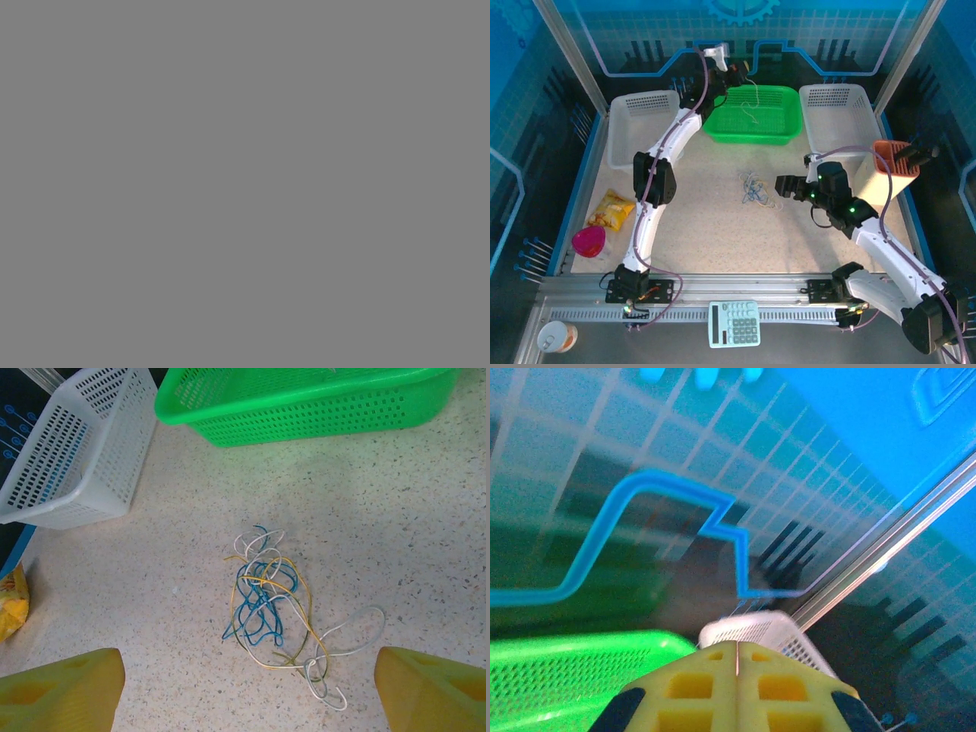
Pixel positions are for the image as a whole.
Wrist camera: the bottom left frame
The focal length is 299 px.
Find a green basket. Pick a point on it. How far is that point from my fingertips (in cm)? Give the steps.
Where the fingertips would meet: pixel (248, 663), depth ~ 9.3 cm
Green basket: pixel (303, 407), depth ~ 30.5 cm
Forward = object depth - fingertip depth = 30.5 - 9.3 = 21.2 cm
Right of the fingertips ~ 6.1 cm
Down from the fingertips ~ -18.6 cm
Straight-line distance = sqrt(forward**2 + right**2 + down**2) = sqrt(21.2**2 + 6.1**2 + (-18.6)**2) = 28.9 cm
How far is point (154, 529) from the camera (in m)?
0.445
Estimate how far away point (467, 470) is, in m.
0.269
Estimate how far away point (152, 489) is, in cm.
49.1
